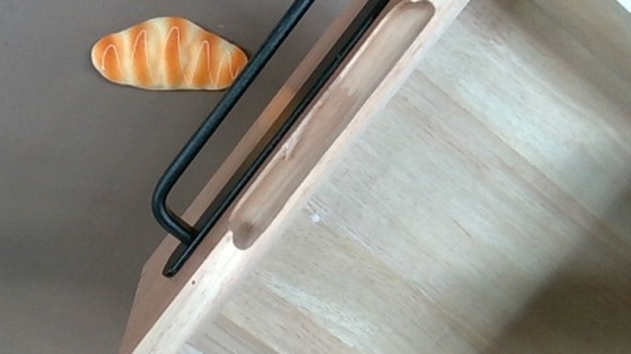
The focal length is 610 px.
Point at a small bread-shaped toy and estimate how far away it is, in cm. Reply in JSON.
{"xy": [164, 52], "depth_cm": 52.0}
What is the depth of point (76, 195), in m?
0.570
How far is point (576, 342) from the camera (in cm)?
36.9
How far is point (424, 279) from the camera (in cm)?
37.9
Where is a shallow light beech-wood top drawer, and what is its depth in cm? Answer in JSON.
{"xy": [485, 221], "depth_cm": 37.4}
